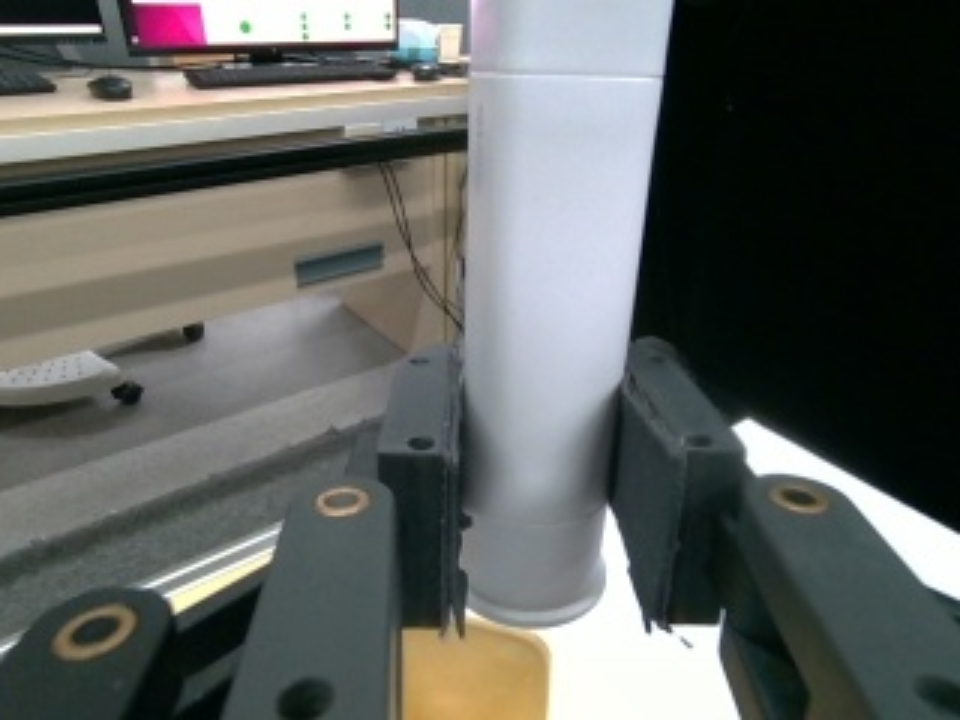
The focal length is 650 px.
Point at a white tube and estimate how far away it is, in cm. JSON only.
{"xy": [568, 55], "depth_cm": 7.3}
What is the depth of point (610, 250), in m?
0.083
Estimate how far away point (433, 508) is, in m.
0.077
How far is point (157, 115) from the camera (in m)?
1.077
